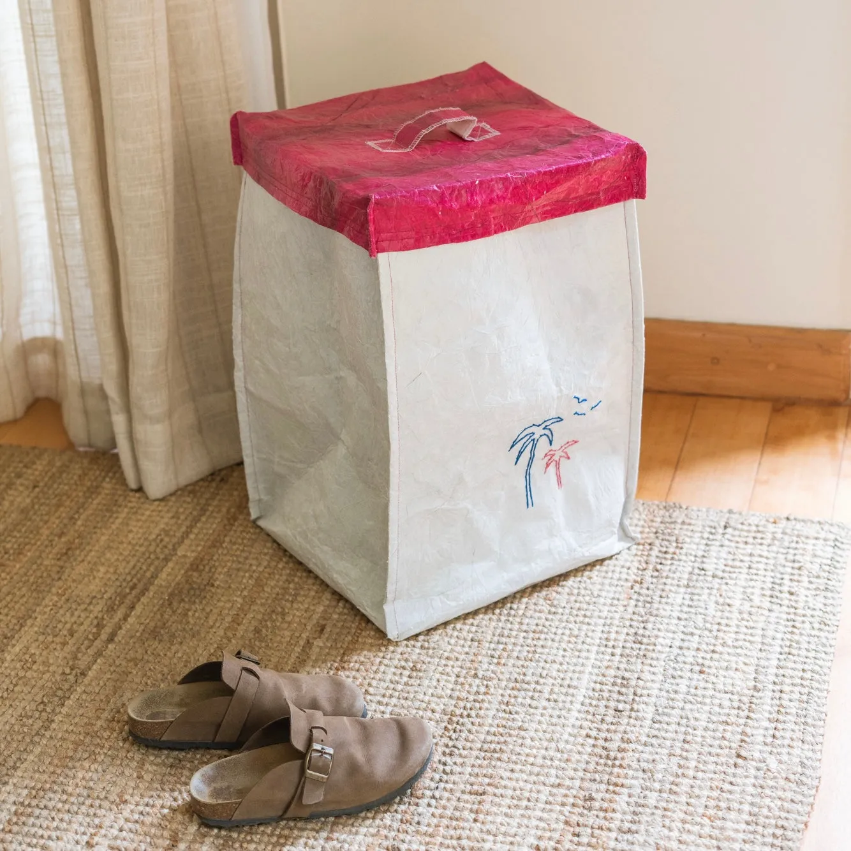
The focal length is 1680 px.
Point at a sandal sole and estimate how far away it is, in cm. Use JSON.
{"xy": [194, 744], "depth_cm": 172.1}
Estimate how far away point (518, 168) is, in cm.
173.8
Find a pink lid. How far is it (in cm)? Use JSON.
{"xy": [435, 161], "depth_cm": 177.6}
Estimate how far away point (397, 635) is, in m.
1.85
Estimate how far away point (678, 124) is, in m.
2.16
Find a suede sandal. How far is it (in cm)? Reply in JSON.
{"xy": [313, 769], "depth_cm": 162.9}
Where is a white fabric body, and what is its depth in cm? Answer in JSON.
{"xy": [438, 404], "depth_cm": 176.6}
